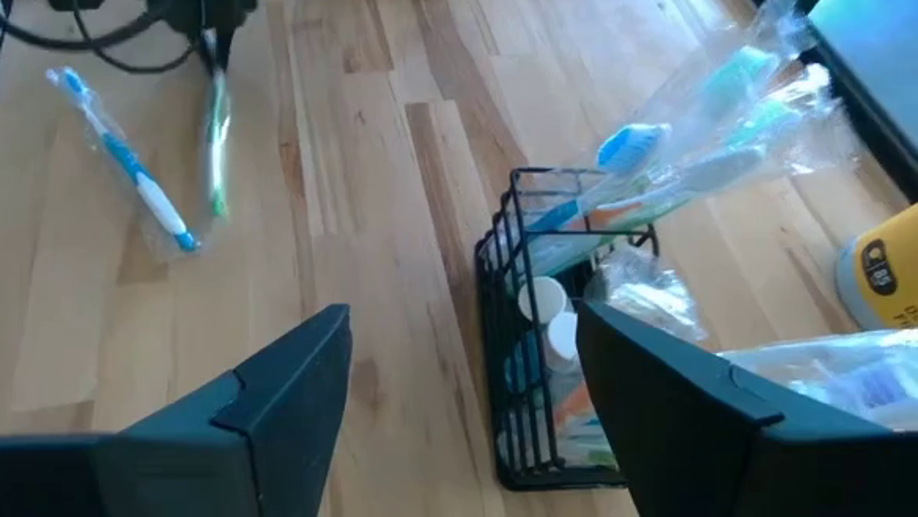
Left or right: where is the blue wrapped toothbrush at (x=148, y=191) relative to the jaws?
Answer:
Left.
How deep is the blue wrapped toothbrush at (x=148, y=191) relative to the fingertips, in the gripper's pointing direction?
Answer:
Approx. 23.9cm.
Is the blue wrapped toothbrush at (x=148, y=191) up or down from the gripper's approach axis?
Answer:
Down.
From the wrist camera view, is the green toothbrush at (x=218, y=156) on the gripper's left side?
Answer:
Yes.
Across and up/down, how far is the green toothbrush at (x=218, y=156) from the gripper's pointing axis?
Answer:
16.4cm left; 2.4cm down.
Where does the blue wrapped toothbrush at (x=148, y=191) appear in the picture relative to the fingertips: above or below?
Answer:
Above.
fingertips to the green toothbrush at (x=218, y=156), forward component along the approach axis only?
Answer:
Approx. 27.5cm.
